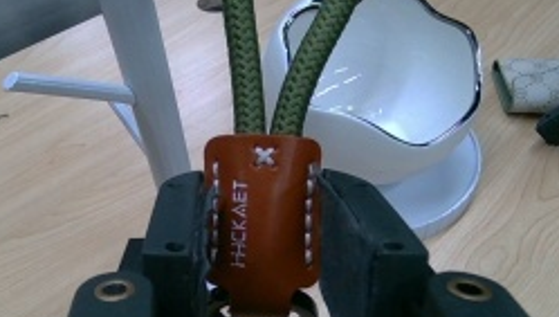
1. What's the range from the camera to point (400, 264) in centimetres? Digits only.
7.7
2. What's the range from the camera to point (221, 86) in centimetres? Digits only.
43.5
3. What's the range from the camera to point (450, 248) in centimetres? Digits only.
31.2
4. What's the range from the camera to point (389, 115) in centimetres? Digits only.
36.4
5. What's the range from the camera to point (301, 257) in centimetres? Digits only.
9.5
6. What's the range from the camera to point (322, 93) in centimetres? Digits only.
35.6
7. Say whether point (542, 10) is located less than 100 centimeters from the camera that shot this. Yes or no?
yes
